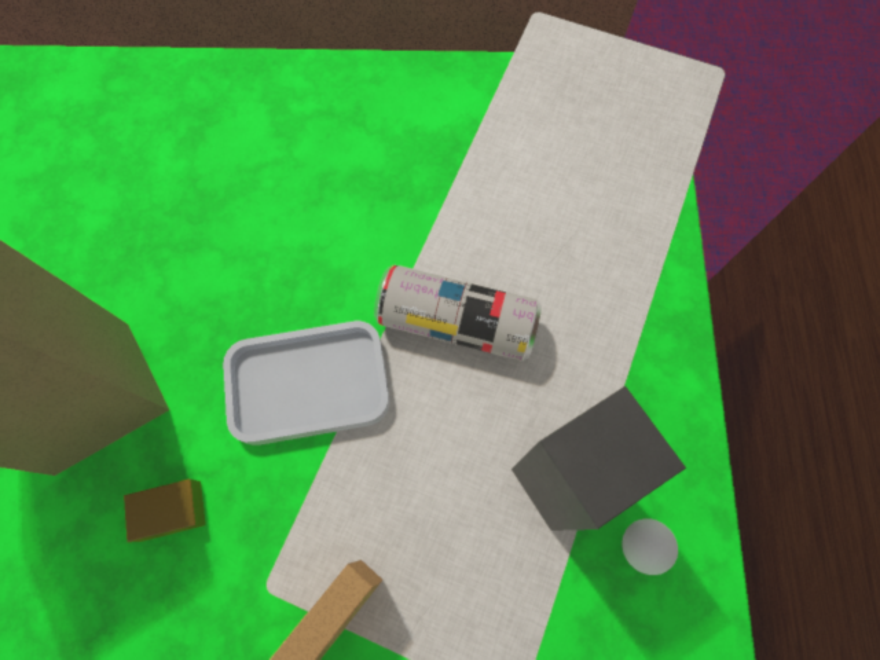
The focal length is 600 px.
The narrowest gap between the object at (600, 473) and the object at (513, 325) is 67 mm.
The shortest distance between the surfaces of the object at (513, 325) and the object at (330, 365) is 5 mm.
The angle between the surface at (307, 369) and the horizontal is 0°.
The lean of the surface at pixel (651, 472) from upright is 90°.
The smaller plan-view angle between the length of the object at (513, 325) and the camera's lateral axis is 15°.
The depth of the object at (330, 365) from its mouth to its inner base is 13 mm.
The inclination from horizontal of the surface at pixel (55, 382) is 90°.
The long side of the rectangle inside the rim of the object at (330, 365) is 122 mm.
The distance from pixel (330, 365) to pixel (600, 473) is 263 mm.
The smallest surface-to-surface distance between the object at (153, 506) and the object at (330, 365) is 45 mm.
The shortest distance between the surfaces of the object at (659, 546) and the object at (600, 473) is 27 mm.
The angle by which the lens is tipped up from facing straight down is 19°.
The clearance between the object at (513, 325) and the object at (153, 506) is 193 mm.
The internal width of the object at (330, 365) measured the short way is 77 mm.
